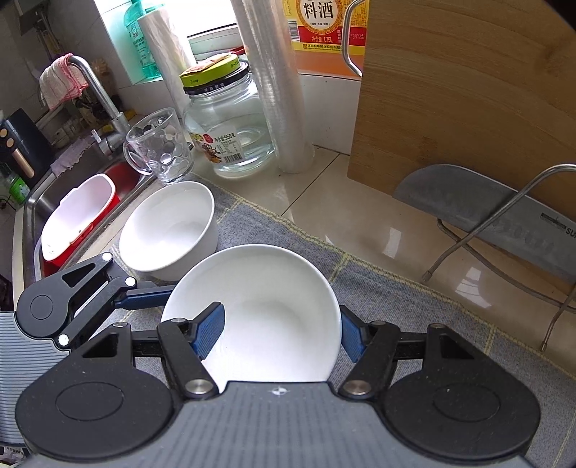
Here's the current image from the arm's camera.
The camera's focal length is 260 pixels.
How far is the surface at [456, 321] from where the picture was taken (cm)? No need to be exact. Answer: around 18 cm
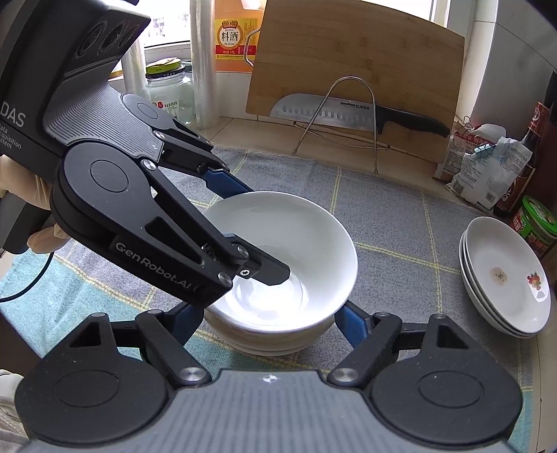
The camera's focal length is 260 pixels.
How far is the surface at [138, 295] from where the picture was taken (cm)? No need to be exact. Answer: around 24 cm
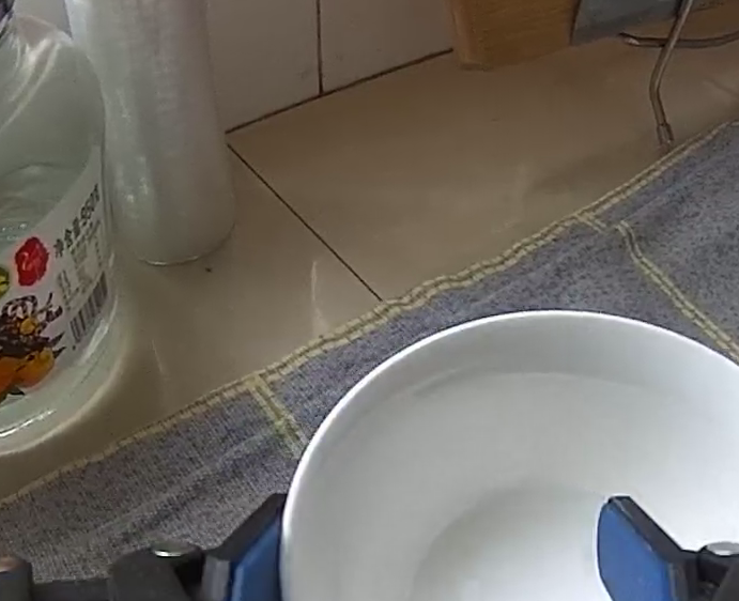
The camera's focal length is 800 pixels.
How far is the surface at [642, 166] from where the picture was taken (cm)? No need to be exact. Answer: around 33 cm
